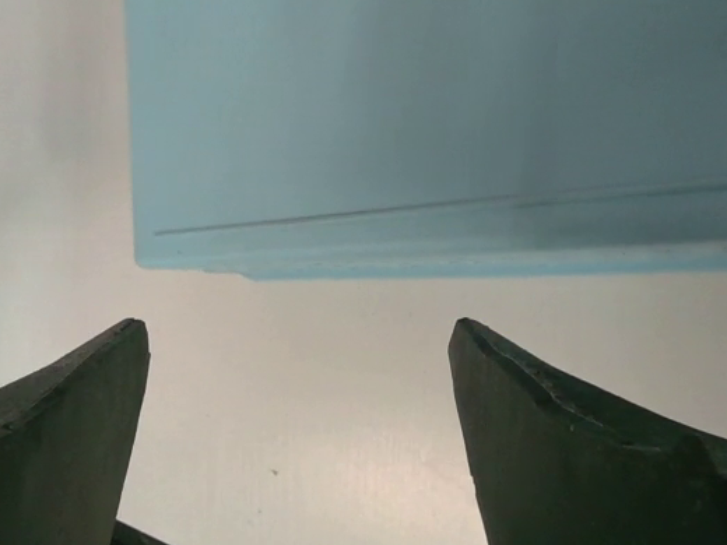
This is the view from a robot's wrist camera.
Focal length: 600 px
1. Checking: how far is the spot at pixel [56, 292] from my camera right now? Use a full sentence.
Seen from the camera, the spot at pixel [56, 292] lies at a depth of 43.6cm.
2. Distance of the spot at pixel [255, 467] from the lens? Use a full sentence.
The camera sees the spot at pixel [255, 467] at a depth of 33.8cm.
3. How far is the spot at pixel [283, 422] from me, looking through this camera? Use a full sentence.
From the viewpoint of this photo, the spot at pixel [283, 422] is 32.7cm away.
